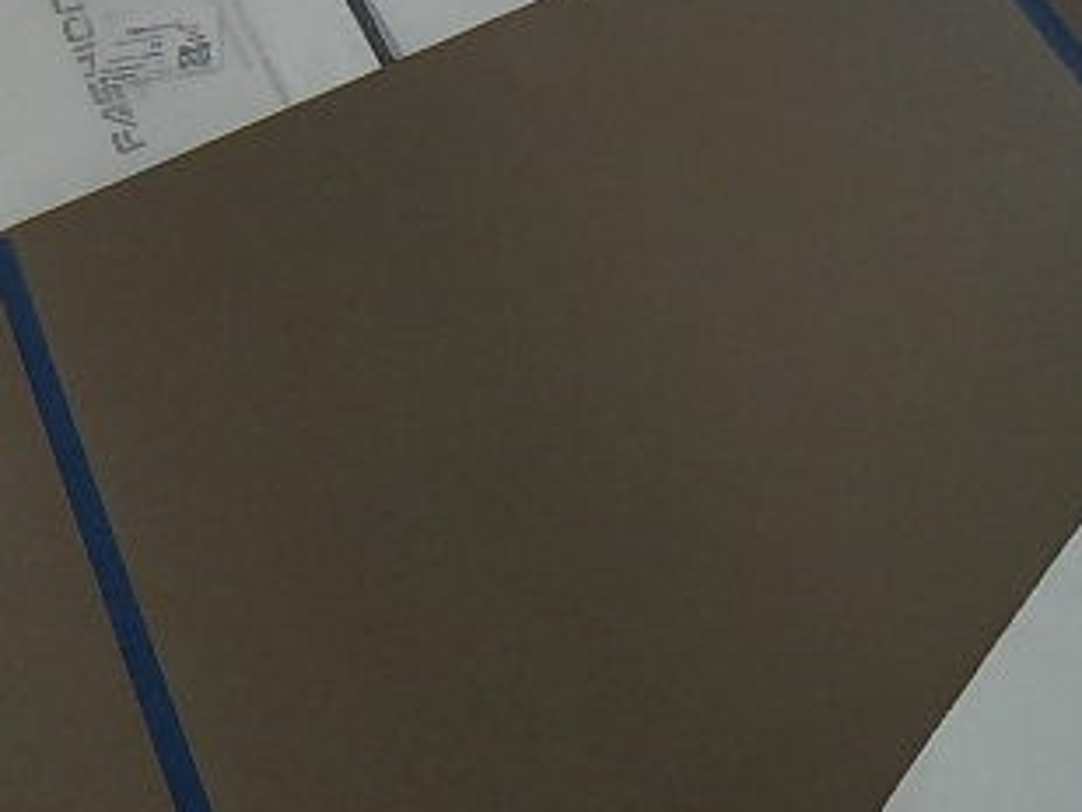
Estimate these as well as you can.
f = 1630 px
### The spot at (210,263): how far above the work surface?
About 0 cm

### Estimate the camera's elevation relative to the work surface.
About 50 cm

